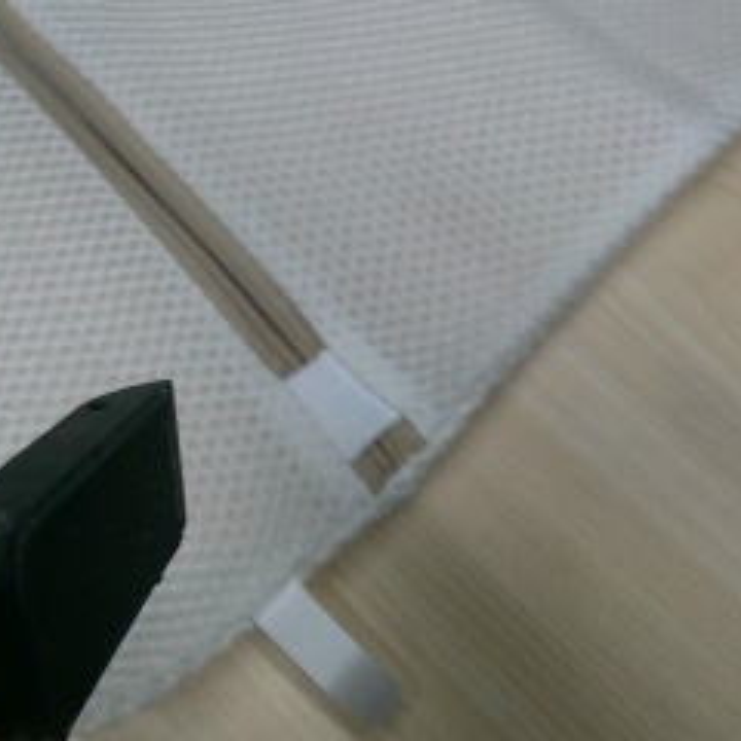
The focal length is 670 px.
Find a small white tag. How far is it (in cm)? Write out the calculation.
Location: (328, 674)
Opposite edges: (312, 677), (351, 637)
Size in pixels = sqrt((351 - 312)^2 + (677 - 637)^2) = 56 px
True size: about 1.1 cm
Distance = focal length * true size / size in pixels = 670 * 1.1 / 56 = 13.2 cm
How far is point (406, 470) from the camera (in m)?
0.15
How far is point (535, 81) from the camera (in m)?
0.17
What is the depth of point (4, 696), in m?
0.06
